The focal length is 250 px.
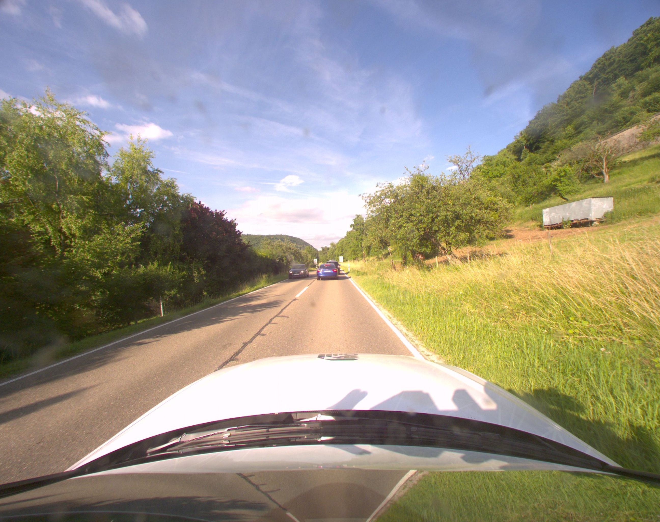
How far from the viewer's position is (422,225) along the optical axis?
42.3 ft

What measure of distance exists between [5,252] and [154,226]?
30.6 feet

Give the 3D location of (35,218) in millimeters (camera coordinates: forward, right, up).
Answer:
(10787, -13069, 1779)

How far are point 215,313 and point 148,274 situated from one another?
345cm

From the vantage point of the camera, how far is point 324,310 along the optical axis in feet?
24.9

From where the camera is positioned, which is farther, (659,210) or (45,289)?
(659,210)

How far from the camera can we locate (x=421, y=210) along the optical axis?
13082mm

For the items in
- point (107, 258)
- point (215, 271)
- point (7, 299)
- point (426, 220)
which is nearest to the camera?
point (7, 299)

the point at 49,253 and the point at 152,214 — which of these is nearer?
the point at 49,253

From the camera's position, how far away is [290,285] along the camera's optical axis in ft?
55.7

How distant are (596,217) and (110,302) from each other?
113ft

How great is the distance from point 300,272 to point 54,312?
57.9 feet

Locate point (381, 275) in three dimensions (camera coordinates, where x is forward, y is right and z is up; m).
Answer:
(16.93, 3.20, -1.06)

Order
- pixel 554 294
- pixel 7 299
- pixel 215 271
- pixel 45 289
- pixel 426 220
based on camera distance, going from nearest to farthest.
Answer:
pixel 554 294
pixel 7 299
pixel 45 289
pixel 426 220
pixel 215 271

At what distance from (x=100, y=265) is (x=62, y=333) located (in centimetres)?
227

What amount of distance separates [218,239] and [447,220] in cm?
1550

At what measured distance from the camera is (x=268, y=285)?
59.2ft

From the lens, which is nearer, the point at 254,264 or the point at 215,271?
the point at 215,271

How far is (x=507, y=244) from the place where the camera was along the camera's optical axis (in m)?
25.2

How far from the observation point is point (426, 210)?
1314cm

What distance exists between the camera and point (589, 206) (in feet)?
73.0

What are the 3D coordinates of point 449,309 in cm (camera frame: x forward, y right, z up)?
(601, 281, -121)

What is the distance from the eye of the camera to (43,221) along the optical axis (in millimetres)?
10977
